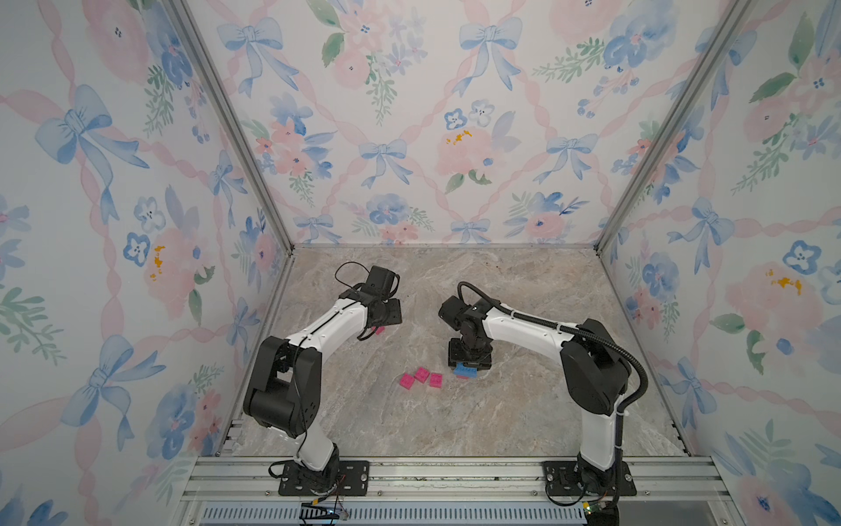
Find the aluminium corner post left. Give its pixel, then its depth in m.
(282, 230), 1.183 m
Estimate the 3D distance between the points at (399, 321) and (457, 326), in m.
0.167
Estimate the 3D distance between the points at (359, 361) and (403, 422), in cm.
21.6
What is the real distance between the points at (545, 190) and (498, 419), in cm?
73.4
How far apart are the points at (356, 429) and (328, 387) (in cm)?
14.3
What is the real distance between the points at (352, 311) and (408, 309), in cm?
44.5
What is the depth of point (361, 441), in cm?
81.2
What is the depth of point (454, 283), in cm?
112.6
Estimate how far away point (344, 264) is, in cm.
78.5
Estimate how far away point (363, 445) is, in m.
0.806
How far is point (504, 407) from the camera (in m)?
0.864
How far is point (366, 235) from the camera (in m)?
1.232
